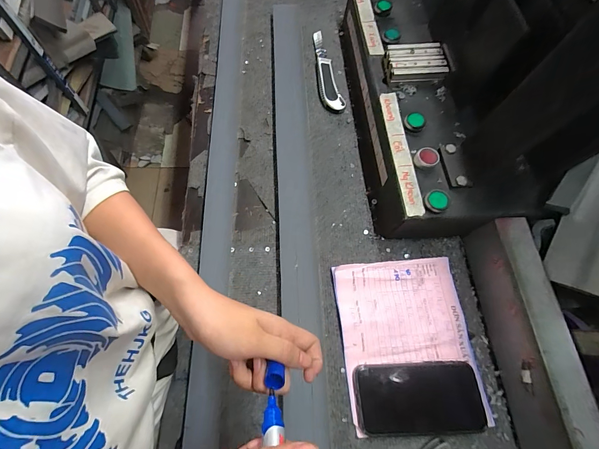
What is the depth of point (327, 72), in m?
0.561
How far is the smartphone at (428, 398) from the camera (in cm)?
36.9
